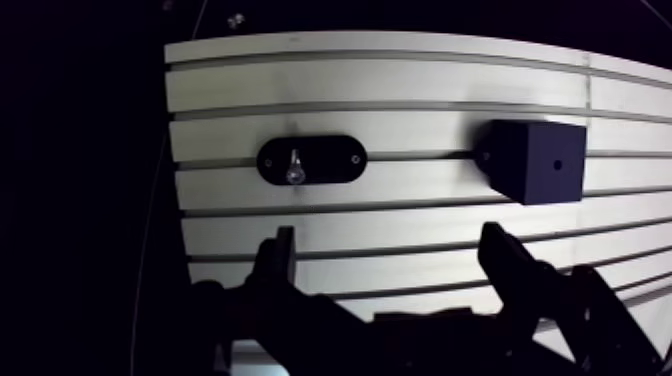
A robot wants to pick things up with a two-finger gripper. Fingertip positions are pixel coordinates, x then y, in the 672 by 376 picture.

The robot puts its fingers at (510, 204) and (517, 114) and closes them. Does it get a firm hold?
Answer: Yes

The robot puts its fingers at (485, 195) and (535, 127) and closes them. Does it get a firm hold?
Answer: No

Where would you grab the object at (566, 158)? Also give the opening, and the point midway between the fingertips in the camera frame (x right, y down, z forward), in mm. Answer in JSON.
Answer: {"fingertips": [[512, 203], [524, 113]], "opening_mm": 89, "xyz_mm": [192, -32, 337]}

